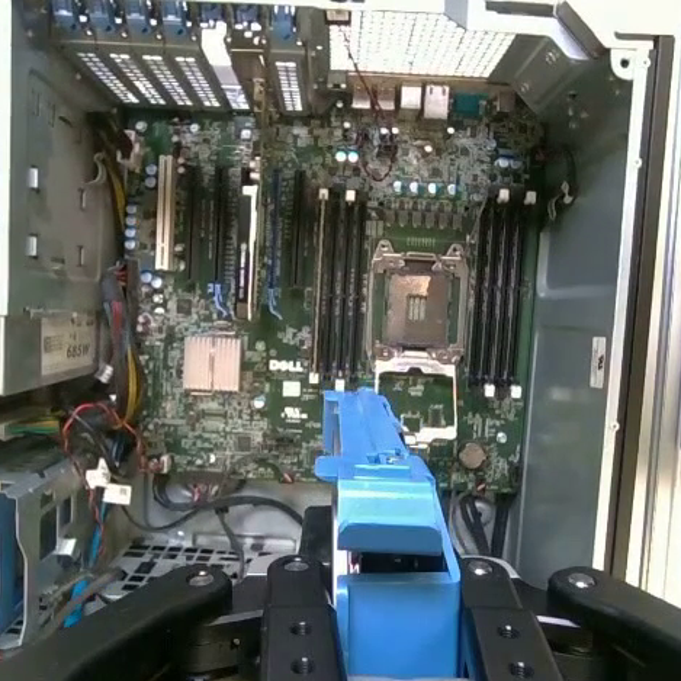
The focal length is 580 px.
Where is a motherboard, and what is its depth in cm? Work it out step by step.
Position in the image: (343, 250)
Opposite edges: (137, 288), (530, 301)
Size in pixels = √((530 - 137)² + (301 - 288)²) = 393 px
Real size ≈ 30.8 cm
Depth = focal length × real size / size in pixels = 580 × 30.8 / 393 = 45.5 cm
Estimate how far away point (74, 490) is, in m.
0.40
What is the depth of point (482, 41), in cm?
34.4
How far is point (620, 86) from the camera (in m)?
0.31
